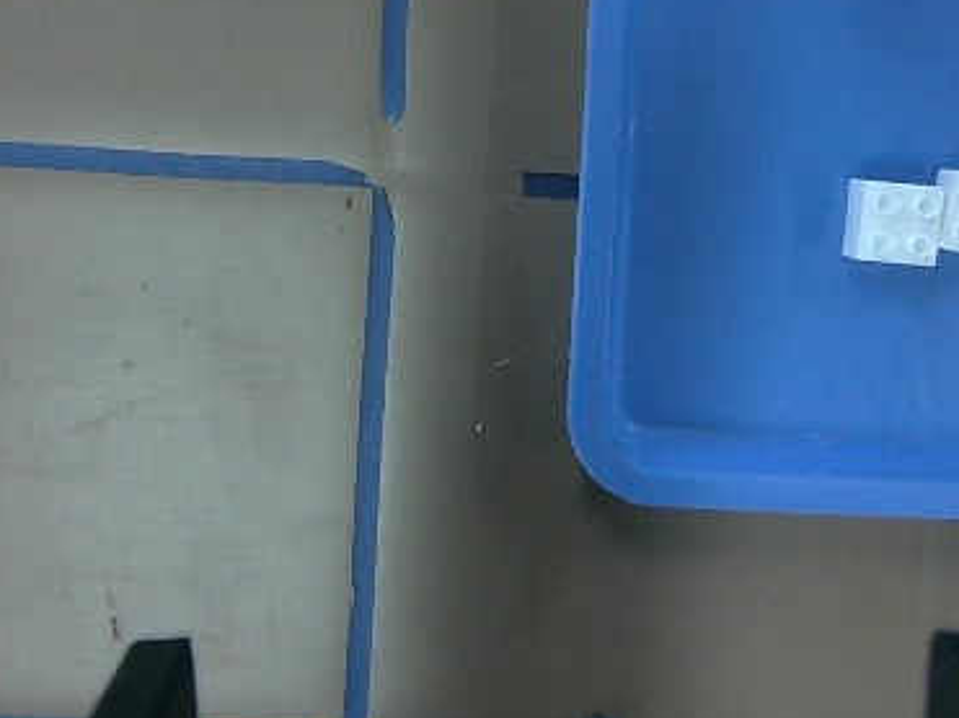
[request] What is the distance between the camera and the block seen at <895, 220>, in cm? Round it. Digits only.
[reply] 48
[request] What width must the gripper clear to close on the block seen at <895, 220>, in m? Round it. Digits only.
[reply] 0.04
